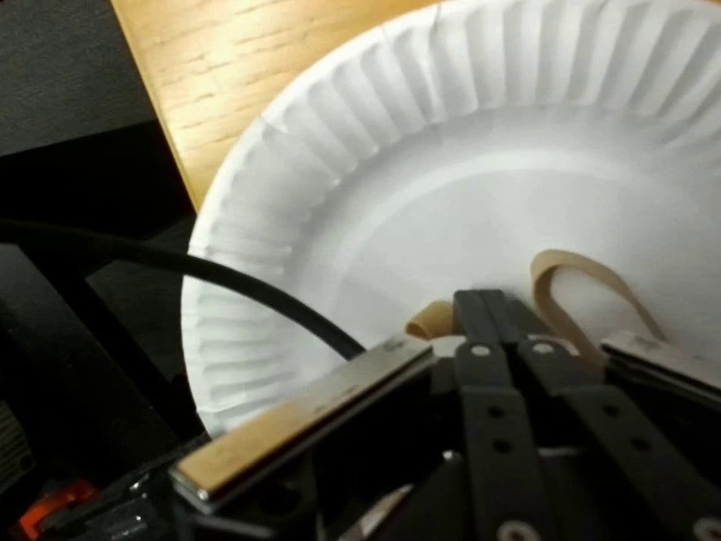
Find which of the surface at (x=689, y=504) and the surface at (x=575, y=360) lies farther from the camera.
A: the surface at (x=689, y=504)
B: the surface at (x=575, y=360)
B
Say the depth of the surface at (x=14, y=137).
A: 0.567 metres
B: 1.025 metres
B
Kindly provide the distance between the surface at (x=457, y=468) and the surface at (x=555, y=46).
A: 0.106 metres
B: 0.056 metres
A
